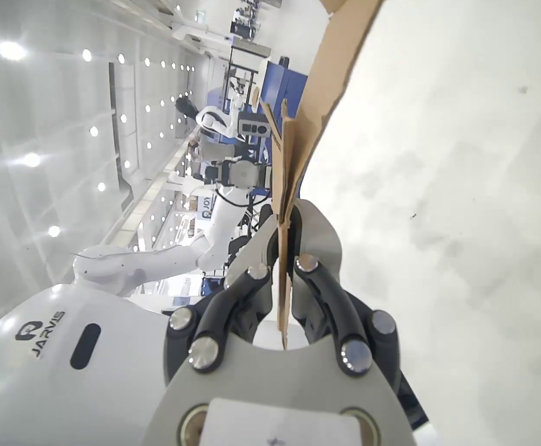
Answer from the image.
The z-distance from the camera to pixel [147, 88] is 5.156 meters.
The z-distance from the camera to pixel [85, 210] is 3.995 meters.
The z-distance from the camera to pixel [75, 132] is 3.448 meters.
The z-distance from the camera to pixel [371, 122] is 0.440 meters.
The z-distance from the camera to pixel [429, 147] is 0.312 meters.
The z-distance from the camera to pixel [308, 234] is 0.099 meters.
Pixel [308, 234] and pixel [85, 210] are 5.408 meters apart.
